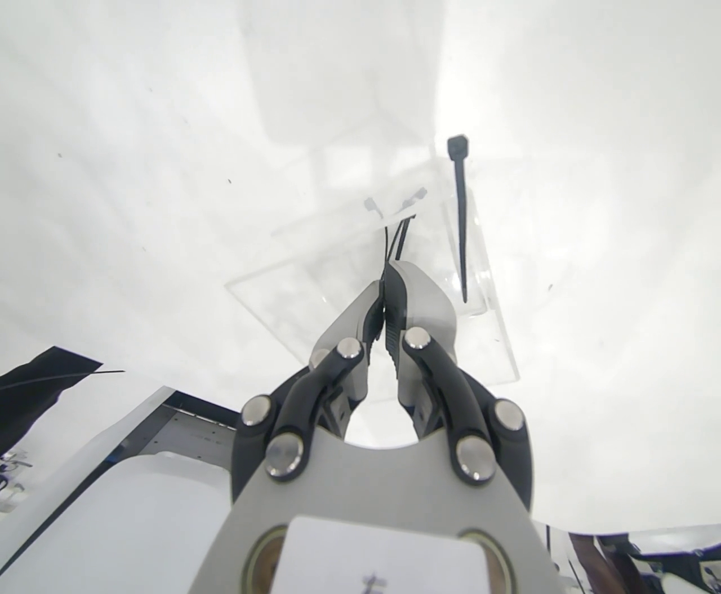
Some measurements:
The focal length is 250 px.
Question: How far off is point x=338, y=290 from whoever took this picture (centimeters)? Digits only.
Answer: 14.6

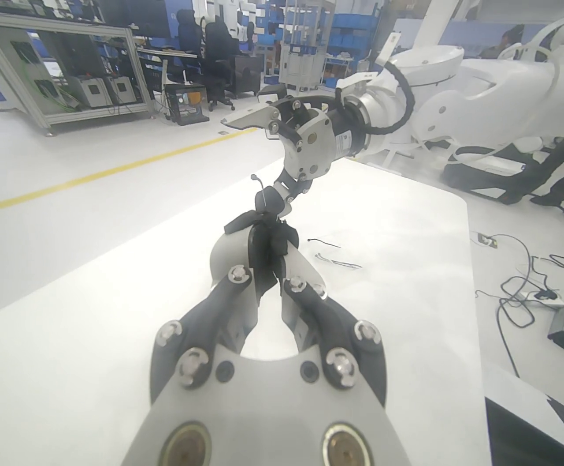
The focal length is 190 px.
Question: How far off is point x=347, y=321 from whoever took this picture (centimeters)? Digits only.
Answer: 7.7

